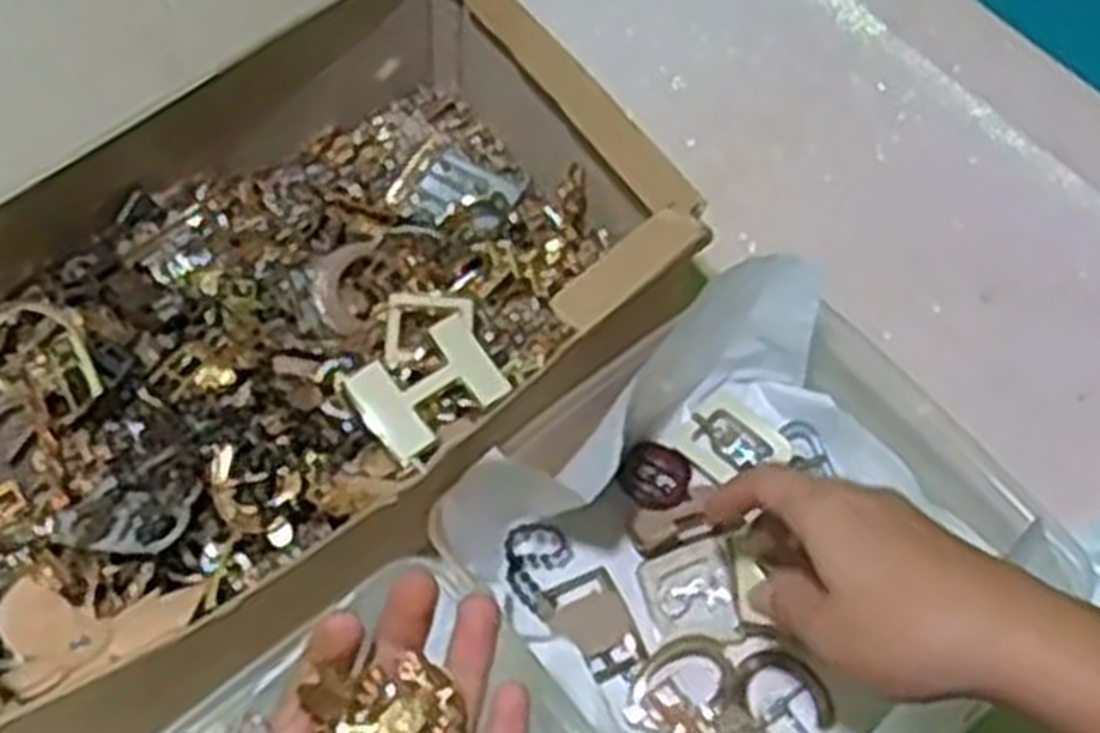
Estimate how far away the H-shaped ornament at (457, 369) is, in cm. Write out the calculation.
Edges: (366, 428), (487, 353)
Real size ≈ 5.8 cm
Size in the image = sqrt((487 - 366)^2 + (428 - 353)^2) = 142 px
Focal length ≈ 1330 px
Distance = focal length * real size / size in the image = 1330 * 5.8 / 142 = 54.3 cm
